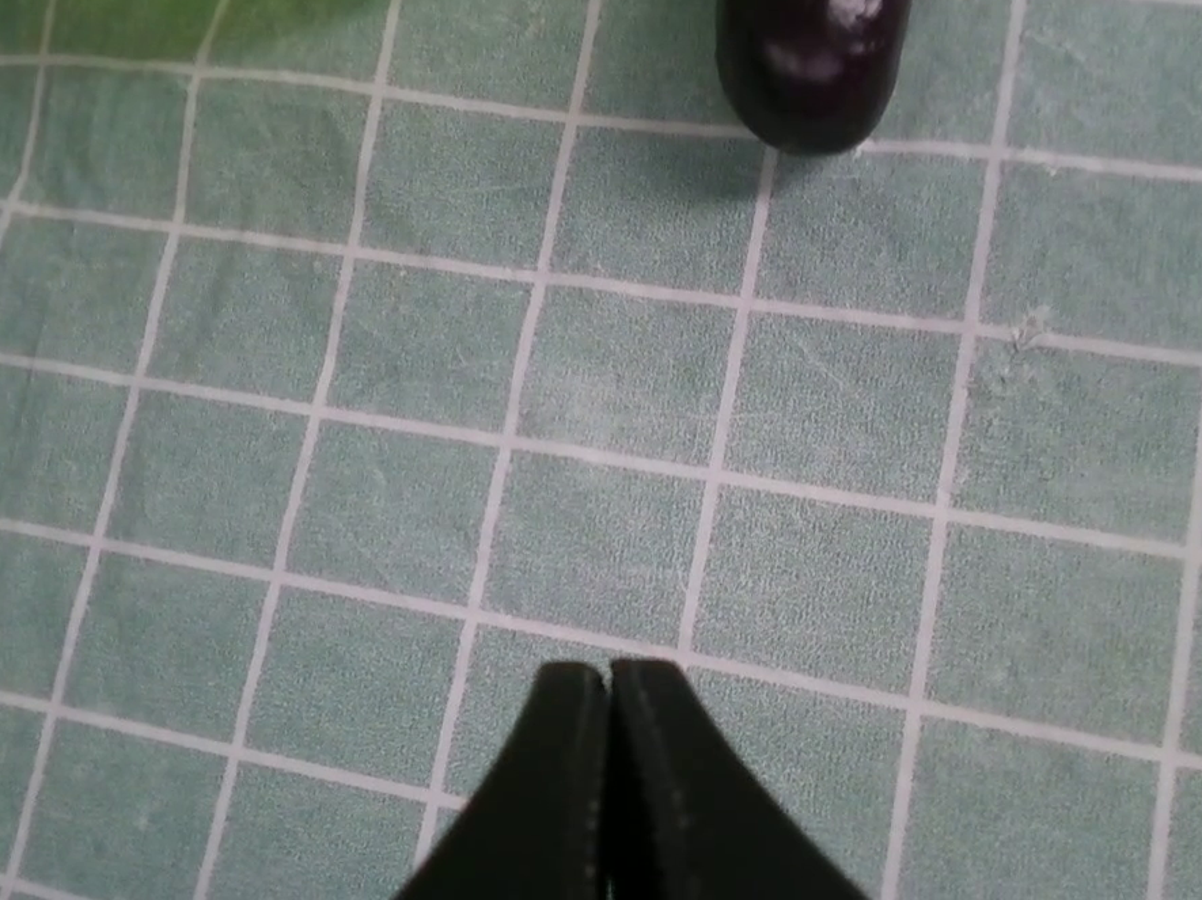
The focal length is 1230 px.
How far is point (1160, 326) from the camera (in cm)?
25.8
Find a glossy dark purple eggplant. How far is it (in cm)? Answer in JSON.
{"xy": [812, 31], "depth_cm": 24.9}
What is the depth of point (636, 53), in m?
0.29
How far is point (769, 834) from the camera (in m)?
0.08
